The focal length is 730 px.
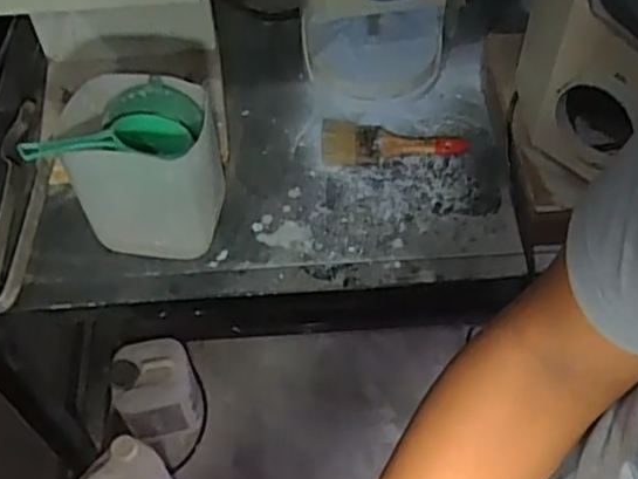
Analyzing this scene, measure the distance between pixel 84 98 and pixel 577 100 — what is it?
0.55m

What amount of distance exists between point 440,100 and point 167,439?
2.782 ft

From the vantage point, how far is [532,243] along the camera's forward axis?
0.89m

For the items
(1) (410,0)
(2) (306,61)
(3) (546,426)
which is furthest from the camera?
(2) (306,61)

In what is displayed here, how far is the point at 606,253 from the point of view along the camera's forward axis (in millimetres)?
367

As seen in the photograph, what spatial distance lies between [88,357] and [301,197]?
652 millimetres

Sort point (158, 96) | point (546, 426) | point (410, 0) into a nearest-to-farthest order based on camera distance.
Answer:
point (546, 426), point (158, 96), point (410, 0)

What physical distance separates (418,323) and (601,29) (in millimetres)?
847

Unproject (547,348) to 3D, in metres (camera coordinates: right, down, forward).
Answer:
(0.134, 0.064, 0.418)

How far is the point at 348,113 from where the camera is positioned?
41.36 inches

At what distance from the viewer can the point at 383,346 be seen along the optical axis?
4.995ft

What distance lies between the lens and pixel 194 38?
1030mm

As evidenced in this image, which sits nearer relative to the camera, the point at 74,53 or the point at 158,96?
the point at 158,96

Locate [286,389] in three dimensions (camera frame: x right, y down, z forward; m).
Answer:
(-0.066, 0.309, 1.513)

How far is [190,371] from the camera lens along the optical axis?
1405 millimetres

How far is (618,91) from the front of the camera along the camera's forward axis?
0.74 meters

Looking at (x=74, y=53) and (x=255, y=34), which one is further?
(x=255, y=34)

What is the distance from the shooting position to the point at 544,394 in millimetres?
423

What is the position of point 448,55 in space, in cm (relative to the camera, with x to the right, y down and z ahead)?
(20.2, -28.5, 112.1)

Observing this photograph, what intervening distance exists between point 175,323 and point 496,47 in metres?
0.78

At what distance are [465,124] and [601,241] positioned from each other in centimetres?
65.4

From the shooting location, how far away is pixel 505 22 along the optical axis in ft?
3.97
